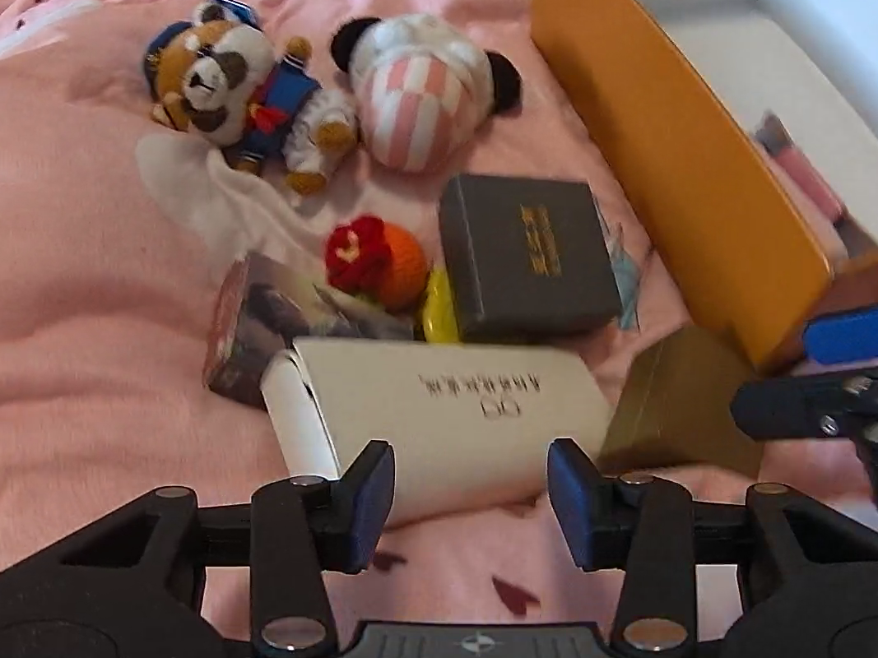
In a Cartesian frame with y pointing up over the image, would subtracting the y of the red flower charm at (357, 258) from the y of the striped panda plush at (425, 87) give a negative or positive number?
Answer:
positive
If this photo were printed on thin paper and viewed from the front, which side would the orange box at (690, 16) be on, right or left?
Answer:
right
